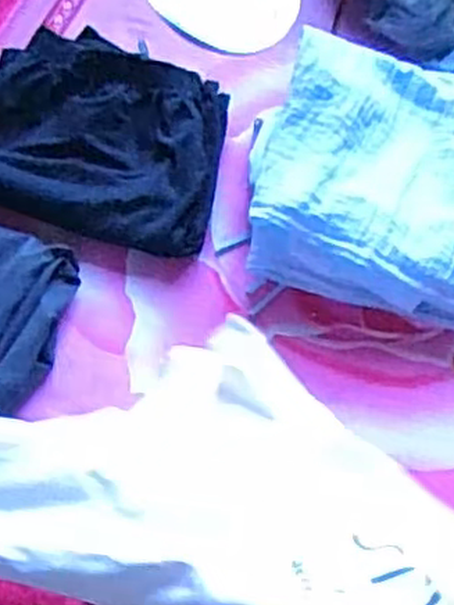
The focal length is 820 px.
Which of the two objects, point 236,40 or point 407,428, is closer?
point 407,428

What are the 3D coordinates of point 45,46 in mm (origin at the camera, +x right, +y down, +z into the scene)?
(-225, -315, 1045)

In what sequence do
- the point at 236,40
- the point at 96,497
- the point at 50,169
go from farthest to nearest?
the point at 236,40, the point at 50,169, the point at 96,497

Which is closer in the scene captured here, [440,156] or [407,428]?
[407,428]

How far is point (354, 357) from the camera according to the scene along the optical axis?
88.3 cm

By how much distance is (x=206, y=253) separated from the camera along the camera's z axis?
97.3 cm

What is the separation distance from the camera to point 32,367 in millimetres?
879

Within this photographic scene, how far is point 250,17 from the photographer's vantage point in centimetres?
119.1

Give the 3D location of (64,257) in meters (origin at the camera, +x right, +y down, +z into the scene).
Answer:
(-0.183, -0.049, 0.926)

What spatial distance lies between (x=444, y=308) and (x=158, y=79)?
1.484ft

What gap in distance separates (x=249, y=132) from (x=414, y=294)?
1.073 ft

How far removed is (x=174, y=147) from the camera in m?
1.002

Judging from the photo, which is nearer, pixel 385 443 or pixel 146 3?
pixel 385 443

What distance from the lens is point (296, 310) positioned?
920mm

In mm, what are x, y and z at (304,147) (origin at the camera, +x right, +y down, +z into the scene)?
(87, -171, 930)

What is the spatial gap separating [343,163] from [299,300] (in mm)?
159

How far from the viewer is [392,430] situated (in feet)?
2.745

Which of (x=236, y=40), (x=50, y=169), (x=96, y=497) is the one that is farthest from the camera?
(x=236, y=40)

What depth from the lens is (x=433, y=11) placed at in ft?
3.640

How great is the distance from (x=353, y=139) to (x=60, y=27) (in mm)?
488

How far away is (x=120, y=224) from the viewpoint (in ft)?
3.167

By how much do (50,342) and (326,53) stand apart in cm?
45.9

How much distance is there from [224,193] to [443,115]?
27.2 centimetres
